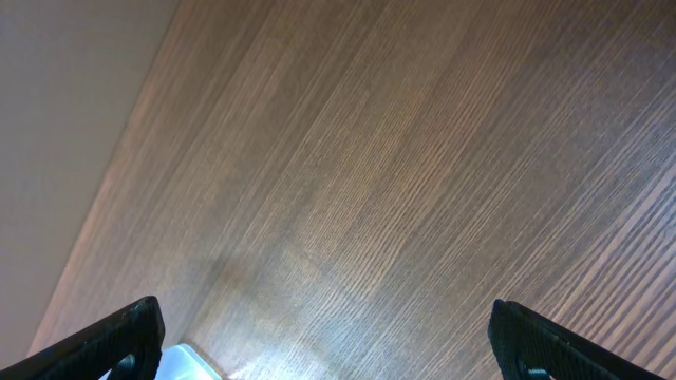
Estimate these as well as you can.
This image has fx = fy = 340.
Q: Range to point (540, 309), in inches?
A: 10.2
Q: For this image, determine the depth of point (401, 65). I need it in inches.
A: 12.3
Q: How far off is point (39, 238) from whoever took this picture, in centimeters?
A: 44.7
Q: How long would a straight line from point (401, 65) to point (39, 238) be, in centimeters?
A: 50.3
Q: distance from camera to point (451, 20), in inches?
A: 11.7
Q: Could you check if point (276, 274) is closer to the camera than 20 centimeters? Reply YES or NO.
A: NO
